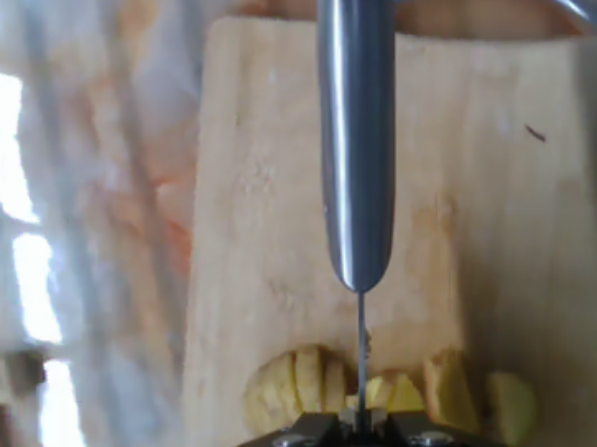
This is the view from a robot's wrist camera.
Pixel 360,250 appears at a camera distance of 16 centimetres.
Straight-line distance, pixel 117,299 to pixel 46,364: 5 centimetres.
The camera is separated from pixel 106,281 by 37 centimetres.
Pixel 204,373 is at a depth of 34 centimetres.
